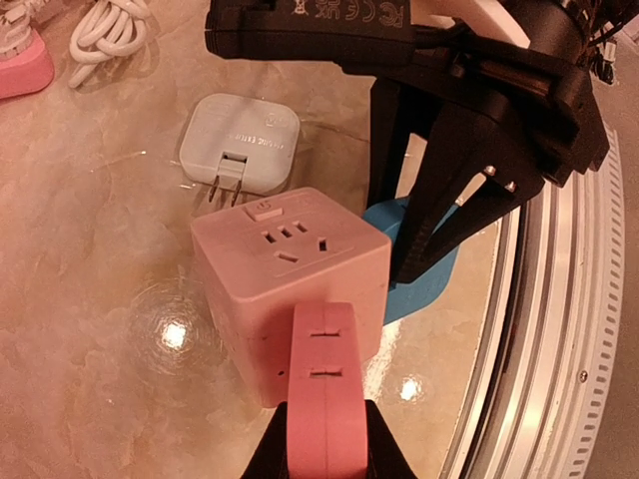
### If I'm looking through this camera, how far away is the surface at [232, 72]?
219 millimeters

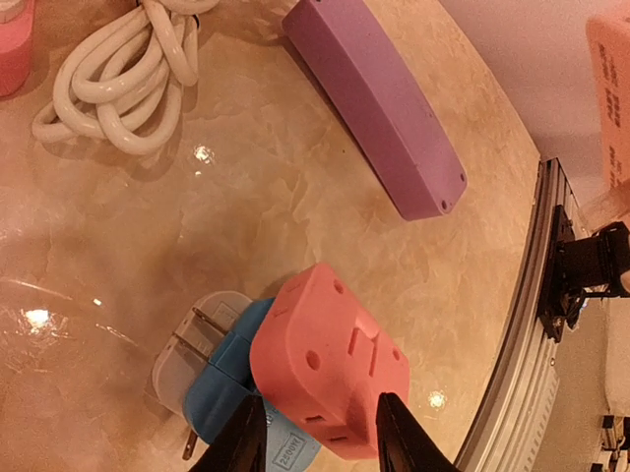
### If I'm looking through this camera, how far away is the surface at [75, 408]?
104 millimeters

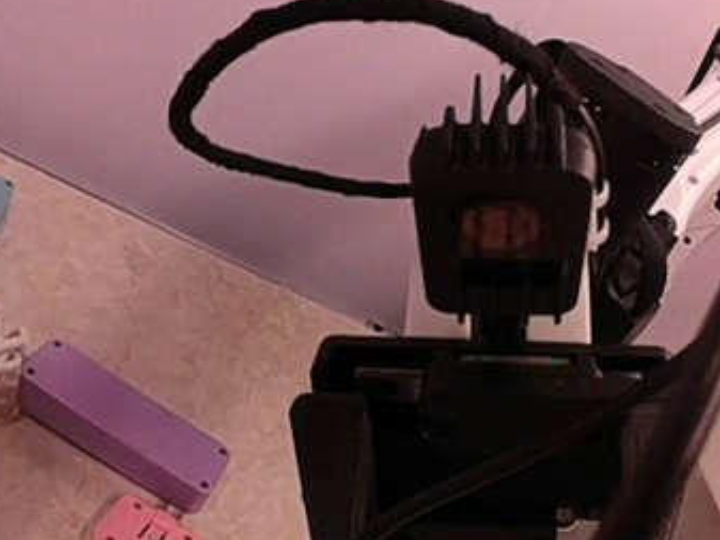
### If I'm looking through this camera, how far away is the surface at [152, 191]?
843 millimeters

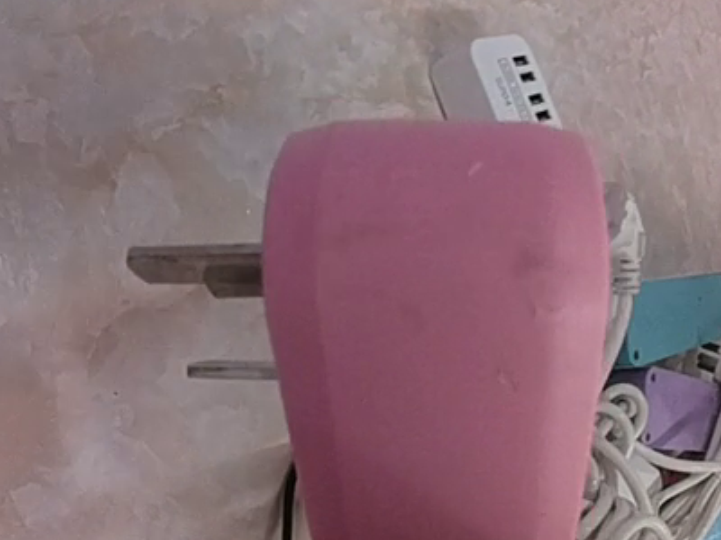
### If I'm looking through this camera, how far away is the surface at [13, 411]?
189 millimeters

